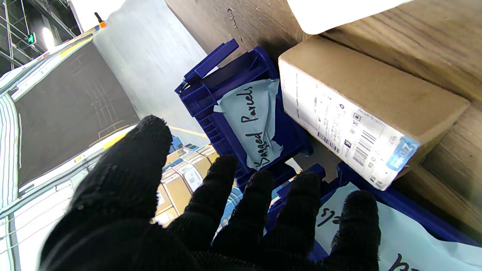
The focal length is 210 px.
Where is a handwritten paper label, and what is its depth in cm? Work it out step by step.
Pixel: (246, 104)
Edge pixels: (241, 86), (281, 152)
Apparent size = sqrt((281 - 241)**2 + (152 - 86)**2) = 77 px
Actual size ~ 12.0 cm
Depth = focal length * actual size / apparent size = 210 * 12.0 / 77 = 32.7 cm
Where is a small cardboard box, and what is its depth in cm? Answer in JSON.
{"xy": [379, 115], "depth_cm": 13.2}
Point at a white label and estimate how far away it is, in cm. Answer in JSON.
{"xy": [362, 139], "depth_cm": 15.4}
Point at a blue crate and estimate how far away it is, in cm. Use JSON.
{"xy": [203, 87], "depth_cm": 28.4}
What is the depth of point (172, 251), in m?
0.053
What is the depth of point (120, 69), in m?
0.810
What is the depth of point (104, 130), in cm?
67.5
